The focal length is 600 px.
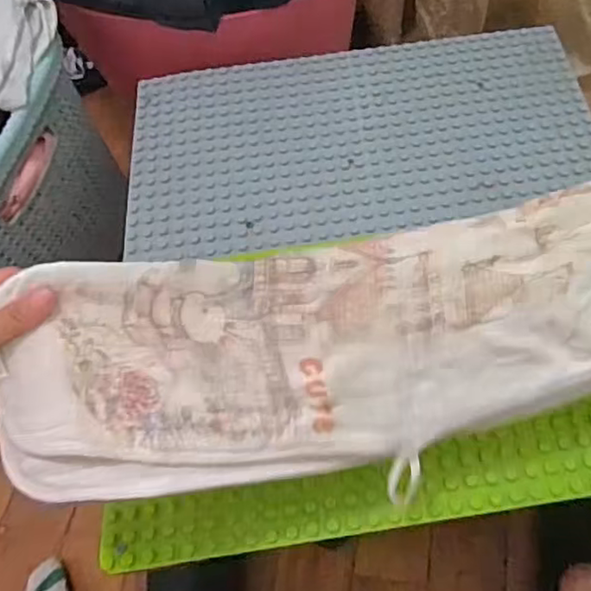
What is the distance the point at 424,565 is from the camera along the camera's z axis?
77.3 centimetres

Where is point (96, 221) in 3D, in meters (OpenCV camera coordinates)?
(-0.257, -0.103, 0.823)

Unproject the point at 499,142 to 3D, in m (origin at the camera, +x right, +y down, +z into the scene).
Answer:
(0.220, -0.165, 0.608)

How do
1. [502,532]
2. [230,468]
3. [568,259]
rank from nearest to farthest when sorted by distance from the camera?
[568,259], [230,468], [502,532]

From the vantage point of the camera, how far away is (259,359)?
0.411 metres

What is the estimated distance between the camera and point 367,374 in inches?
16.06

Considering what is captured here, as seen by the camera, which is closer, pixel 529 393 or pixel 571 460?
pixel 529 393

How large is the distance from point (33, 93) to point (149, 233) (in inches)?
7.93

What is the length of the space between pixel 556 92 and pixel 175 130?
1.415 feet

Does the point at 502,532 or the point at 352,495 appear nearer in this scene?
the point at 352,495

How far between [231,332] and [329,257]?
3.14 inches

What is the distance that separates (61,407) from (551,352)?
32.2 cm

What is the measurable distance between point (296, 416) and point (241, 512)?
132 mm

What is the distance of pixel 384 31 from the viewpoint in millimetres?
939

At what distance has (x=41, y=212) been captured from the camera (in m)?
0.719

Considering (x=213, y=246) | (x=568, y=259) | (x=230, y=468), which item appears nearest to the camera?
(x=568, y=259)

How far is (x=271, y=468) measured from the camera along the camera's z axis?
0.433 metres

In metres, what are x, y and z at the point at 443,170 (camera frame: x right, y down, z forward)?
(0.156, -0.132, 0.605)

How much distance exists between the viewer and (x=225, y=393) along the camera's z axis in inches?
16.38

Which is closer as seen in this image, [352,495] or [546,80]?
[352,495]

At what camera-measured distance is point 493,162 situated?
598 mm

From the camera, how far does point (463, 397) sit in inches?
16.35

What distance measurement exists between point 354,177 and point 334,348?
269mm
